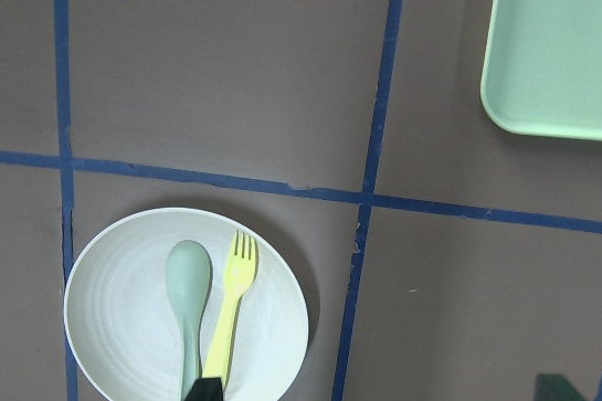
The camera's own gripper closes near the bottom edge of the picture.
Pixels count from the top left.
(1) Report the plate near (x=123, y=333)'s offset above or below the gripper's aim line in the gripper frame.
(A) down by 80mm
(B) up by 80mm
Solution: A
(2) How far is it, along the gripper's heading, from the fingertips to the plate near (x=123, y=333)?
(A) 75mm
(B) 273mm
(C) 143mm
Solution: B
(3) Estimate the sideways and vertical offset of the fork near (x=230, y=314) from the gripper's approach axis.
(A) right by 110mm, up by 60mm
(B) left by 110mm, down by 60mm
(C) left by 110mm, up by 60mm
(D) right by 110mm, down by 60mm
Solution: B
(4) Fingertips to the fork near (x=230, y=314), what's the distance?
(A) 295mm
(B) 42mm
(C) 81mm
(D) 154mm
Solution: A
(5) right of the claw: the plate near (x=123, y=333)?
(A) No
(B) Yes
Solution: A
